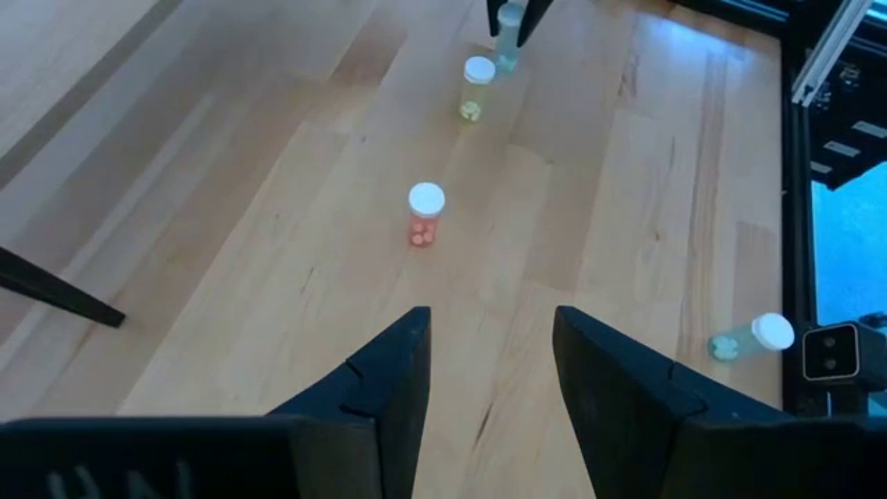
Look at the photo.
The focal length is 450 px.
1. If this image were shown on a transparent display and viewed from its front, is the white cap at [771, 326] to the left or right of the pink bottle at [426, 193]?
right
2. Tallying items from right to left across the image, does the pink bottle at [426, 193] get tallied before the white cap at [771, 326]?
no
